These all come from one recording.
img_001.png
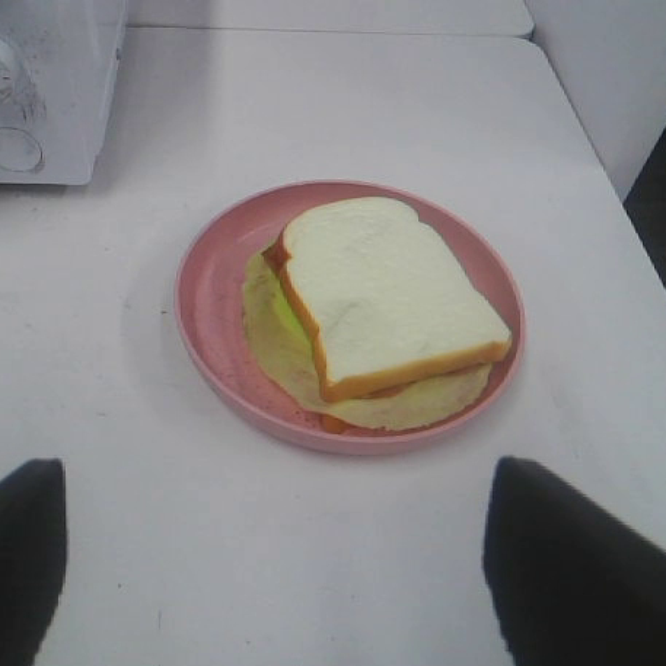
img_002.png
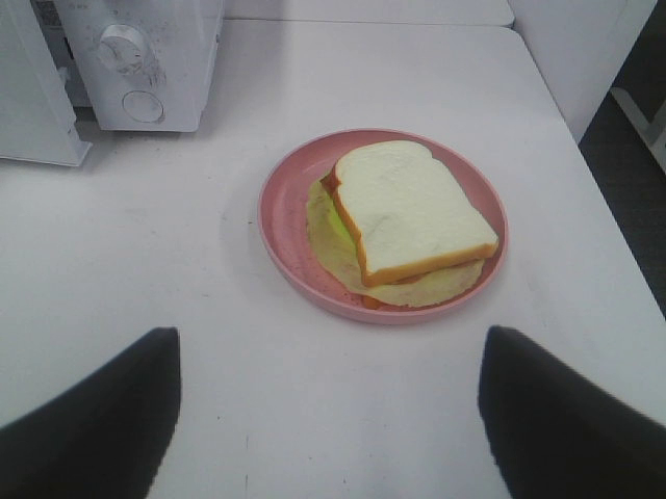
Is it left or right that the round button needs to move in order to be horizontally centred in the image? right
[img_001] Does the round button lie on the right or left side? left
